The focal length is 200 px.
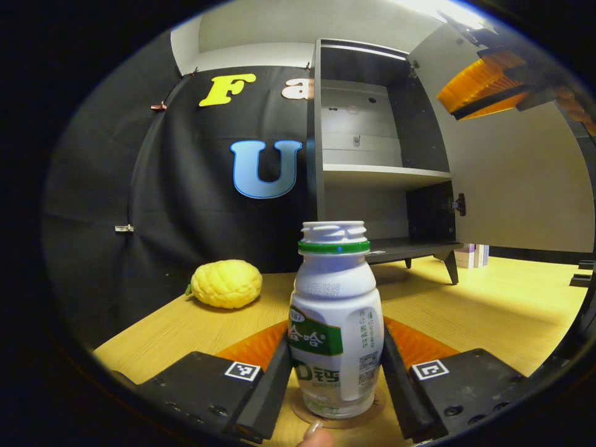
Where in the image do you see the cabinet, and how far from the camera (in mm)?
(374, 155), 667 mm

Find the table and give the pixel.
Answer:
(498, 310)

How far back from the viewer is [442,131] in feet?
1.271

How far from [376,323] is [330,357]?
0.034 metres

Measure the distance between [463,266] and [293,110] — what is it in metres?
1.108

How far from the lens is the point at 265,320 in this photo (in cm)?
37.8

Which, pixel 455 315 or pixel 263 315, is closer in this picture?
pixel 455 315

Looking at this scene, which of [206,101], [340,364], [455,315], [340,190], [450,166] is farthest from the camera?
[206,101]

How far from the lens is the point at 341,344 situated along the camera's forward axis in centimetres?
8.3

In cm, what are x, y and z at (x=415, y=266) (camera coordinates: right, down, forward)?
(44.7, 19.2, 65.1)

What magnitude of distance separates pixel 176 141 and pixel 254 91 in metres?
0.510

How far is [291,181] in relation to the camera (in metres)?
0.844

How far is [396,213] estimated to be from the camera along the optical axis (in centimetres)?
65.5

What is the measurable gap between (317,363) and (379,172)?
402 millimetres

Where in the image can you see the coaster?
(341,423)

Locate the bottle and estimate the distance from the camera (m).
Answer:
(335, 329), 0.085 m

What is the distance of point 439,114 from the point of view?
1.246 feet

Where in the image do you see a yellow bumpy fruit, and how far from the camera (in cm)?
(226, 284), 41.6 cm

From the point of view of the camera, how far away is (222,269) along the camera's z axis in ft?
1.449

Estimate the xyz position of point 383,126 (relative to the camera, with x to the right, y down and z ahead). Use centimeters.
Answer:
(33.0, -46.0, 67.1)

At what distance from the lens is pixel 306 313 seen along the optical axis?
9.3 cm

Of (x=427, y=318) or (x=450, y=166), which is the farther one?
(x=450, y=166)
